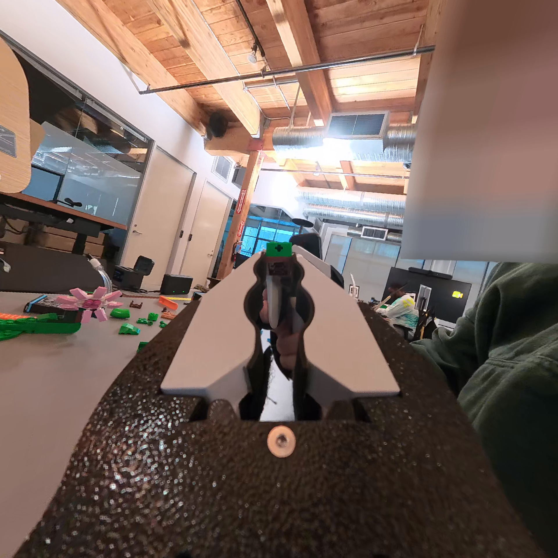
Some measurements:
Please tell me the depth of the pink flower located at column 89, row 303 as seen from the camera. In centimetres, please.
28.0 cm
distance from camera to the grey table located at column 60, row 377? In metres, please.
0.205 m
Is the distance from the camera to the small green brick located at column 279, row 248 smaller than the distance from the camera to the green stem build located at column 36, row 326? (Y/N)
Y
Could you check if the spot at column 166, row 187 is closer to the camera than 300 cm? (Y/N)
N
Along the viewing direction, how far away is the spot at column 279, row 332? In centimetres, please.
24.1 cm
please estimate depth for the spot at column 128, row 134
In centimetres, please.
357.6 cm
